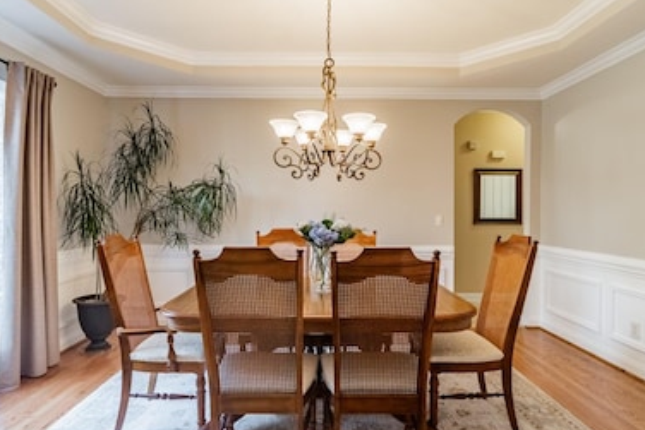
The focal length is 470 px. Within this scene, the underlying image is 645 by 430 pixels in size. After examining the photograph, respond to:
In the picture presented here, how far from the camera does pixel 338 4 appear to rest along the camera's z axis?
324 cm

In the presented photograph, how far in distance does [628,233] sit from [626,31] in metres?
1.47

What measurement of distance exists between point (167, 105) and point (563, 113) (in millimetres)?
3950

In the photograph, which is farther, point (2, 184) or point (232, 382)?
point (2, 184)

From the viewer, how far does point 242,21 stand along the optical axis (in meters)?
3.53

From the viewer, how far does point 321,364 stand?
2.39 m

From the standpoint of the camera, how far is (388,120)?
4944 mm

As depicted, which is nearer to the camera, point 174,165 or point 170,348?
point 170,348

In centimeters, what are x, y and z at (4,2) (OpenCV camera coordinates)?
(-193, -129, 285)

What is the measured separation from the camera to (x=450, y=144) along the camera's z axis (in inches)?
195

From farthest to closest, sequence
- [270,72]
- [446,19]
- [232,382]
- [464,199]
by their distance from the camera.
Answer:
[464,199] > [270,72] > [446,19] > [232,382]

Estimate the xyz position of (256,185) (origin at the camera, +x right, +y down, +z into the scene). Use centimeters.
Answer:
(-69, -31, 492)

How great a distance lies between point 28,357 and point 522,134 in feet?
19.8

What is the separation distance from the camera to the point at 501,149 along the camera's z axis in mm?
6317

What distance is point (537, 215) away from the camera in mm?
4895

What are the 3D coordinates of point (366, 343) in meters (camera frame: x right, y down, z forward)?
(0.20, 0.58, 2.13)

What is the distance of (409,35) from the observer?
3805mm

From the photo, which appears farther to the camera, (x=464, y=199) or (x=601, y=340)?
(x=464, y=199)

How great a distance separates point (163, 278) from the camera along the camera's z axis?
16.1 ft

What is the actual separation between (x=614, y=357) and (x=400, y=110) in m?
2.94

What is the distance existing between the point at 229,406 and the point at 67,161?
302 cm

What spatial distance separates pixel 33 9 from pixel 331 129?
2020 mm

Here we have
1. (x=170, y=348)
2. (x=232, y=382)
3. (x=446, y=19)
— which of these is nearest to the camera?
(x=232, y=382)
